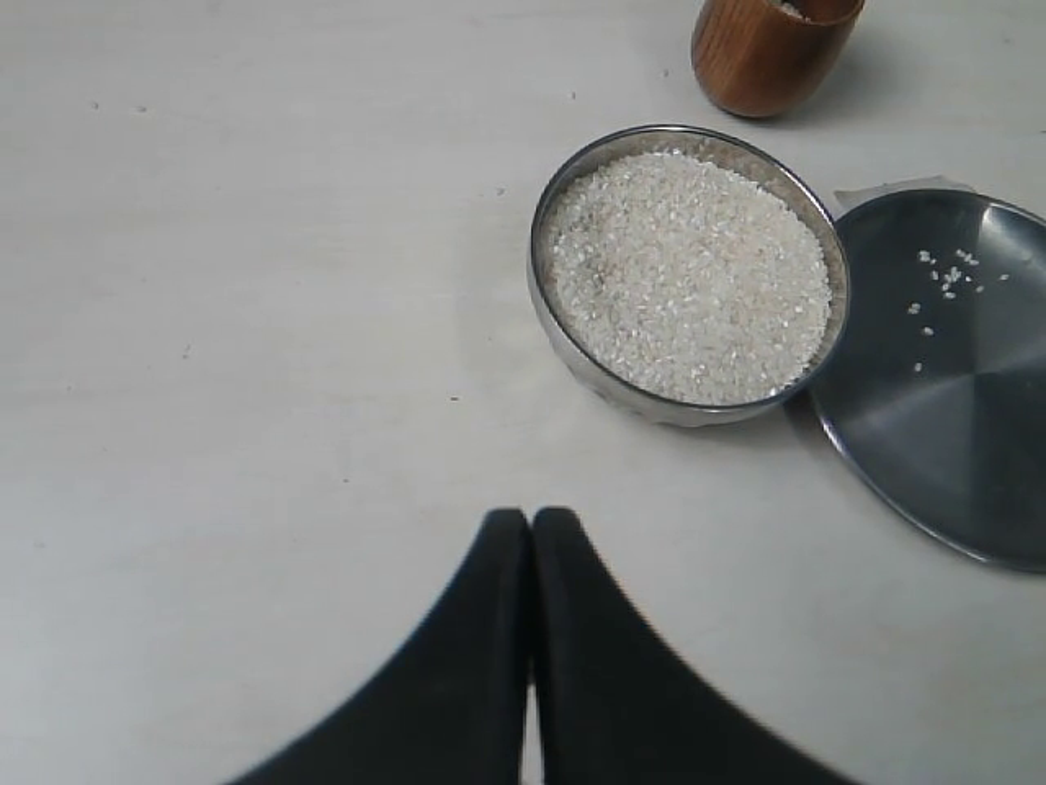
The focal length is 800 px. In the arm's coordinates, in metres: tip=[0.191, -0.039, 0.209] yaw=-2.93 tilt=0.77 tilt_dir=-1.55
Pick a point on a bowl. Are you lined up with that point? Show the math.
Bowl: at (548, 313)
Spot straight below the gripper: (423, 645)
Gap right in the image ≈ 0.039 m
Gap up in the image ≈ 0.120 m
Image right, in the arm's axes = (cos(yaw), sin(yaw)) = (cos(-2.93), sin(-2.93)) = (-0.978, -0.210)
Image up, in the arm's axes = (-sin(yaw), cos(yaw)) = (0.210, -0.978)
Move = gap right × image right + gap up × image up = 0.039 × (-0.978, -0.210) + 0.120 × (0.210, -0.978) = (-0.013, -0.126) m
Target = tip + move = (0.191, -0.039) + (-0.013, -0.126) = (0.178, -0.165) m
Distance to move = √((-0.013)² + (-0.126)²) = 0.127 m
Lined up (within 0.02 m)? 0.127 ≥ 0.02, so no
